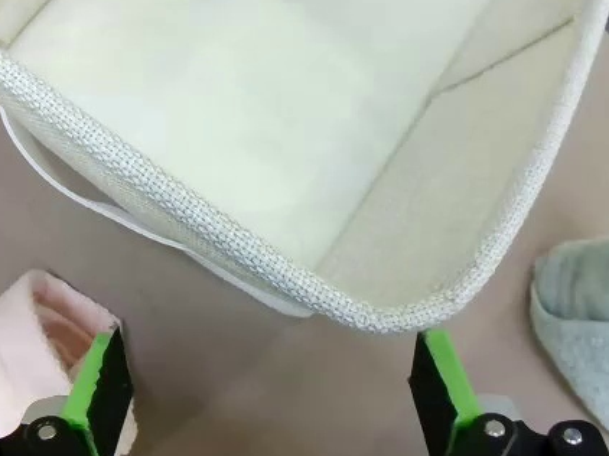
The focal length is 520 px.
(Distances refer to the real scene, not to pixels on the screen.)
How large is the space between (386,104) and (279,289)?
7.18 inches

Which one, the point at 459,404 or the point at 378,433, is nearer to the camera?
the point at 459,404

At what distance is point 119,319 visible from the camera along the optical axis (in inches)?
9.26

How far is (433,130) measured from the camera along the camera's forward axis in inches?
9.35

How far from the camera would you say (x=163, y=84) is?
0.25 meters

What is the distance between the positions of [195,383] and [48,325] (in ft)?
0.25

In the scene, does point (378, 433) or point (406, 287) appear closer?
point (406, 287)

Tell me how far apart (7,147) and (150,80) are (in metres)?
0.08

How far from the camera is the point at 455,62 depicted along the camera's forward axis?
28.1 centimetres

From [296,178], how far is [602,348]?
0.17 meters

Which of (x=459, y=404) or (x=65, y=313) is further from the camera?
(x=65, y=313)

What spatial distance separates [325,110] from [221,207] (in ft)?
0.24

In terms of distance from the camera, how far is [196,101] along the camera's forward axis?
255 millimetres

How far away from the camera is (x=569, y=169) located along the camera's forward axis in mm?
301

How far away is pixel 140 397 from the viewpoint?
236 mm

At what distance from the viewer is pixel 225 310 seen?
0.25 m

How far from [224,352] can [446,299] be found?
0.15 meters

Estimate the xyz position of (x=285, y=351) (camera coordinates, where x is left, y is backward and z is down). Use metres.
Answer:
(0.009, -0.253, 0.061)

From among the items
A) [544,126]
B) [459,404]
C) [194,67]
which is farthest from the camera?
[194,67]

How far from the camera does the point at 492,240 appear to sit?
0.12 meters

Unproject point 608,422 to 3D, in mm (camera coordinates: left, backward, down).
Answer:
(-185, -266, 118)

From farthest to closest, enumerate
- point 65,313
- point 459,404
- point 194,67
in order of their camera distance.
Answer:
1. point 194,67
2. point 65,313
3. point 459,404

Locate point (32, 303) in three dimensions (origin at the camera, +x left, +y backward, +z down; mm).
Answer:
(108, -189, 32)
